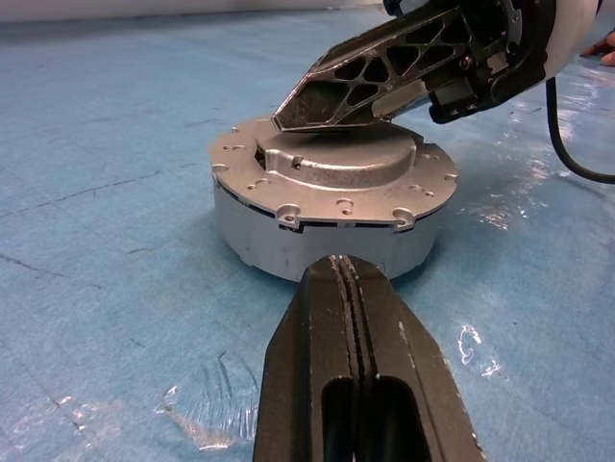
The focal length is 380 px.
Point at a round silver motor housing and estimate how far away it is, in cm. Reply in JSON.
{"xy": [302, 197], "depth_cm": 12.1}
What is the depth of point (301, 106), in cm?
13.5
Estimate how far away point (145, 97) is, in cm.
29.0
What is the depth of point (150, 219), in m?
0.17
